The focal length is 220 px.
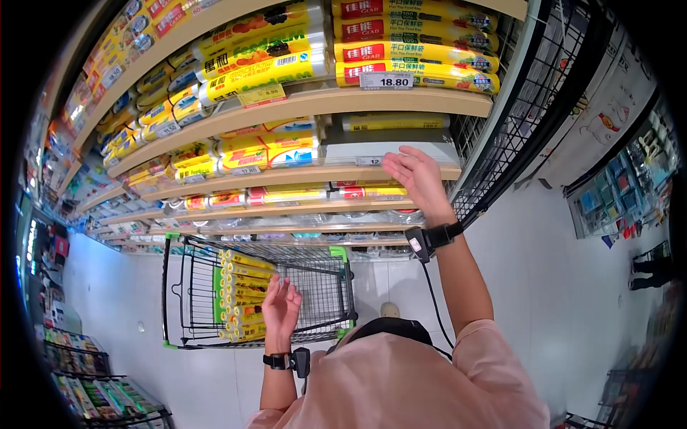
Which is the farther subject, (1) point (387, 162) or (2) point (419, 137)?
(2) point (419, 137)

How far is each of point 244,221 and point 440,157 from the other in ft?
2.933

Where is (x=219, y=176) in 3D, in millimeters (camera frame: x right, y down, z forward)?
(-394, -143, 559)

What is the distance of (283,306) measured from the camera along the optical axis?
0.474 metres

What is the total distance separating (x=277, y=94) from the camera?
0.332m

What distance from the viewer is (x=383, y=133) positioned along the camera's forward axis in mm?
589

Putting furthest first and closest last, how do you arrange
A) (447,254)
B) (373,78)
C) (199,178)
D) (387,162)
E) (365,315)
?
1. (365,315)
2. (199,178)
3. (387,162)
4. (447,254)
5. (373,78)

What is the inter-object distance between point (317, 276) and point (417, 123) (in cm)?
86.6

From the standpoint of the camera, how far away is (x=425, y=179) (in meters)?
0.382

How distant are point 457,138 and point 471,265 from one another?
16.07 inches

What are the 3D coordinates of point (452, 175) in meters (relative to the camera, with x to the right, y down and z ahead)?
(0.262, -0.129, 0.530)

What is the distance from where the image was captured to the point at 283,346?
414 mm

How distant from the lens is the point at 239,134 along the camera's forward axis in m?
0.507

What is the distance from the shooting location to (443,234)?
36.7cm

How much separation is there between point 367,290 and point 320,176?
103.9 cm

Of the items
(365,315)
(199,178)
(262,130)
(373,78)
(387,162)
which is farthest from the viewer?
(365,315)

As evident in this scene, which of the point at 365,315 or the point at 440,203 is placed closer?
the point at 440,203

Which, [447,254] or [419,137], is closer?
[447,254]

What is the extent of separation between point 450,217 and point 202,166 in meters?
0.681

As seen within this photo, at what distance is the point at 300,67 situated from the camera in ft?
0.914

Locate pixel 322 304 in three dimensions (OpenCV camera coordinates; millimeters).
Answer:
(-152, 397, 1047)

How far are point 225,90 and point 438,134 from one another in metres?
0.552

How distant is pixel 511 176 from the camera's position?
51.6cm
